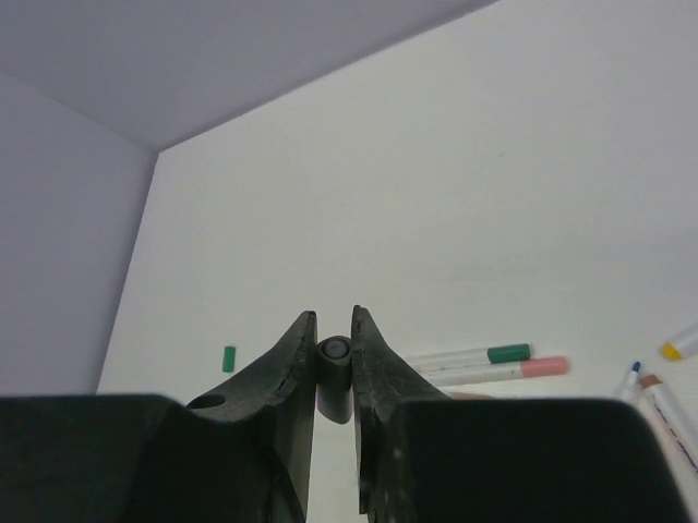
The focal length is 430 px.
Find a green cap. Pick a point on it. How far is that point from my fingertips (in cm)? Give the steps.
Where the fingertips would meet: at (335, 320), depth: about 14.9 cm
Green cap: at (509, 353), depth: about 32.8 cm
Forward = object depth - fingertip depth = 32.8 - 14.9 = 17.9 cm
Right of the fingertips: about 12.7 cm
Down from the fingertips: about 4.9 cm
Total distance = sqrt(forward^2 + right^2 + down^2) = sqrt(17.9^2 + 12.7^2 + 4.9^2) = 22.5 cm
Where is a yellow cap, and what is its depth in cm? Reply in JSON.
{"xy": [670, 353], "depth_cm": 27.2}
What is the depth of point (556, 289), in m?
0.331
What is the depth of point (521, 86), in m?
0.406
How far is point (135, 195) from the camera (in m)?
0.802
